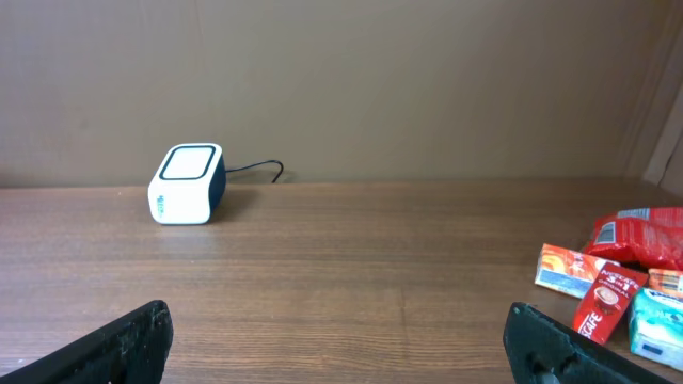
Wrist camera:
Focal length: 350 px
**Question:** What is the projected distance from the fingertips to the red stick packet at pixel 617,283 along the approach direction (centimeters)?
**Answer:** 19.2

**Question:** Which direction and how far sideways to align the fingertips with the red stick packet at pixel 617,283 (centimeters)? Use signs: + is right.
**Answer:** 26.6

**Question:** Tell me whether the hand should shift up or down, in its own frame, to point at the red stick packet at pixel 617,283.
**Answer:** down

